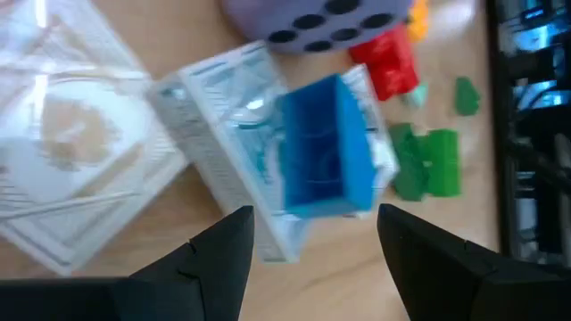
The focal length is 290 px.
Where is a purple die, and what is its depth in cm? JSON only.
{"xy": [302, 26], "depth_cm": 14.3}
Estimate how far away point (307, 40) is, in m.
0.162
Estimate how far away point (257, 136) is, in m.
0.126
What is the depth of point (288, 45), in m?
0.164
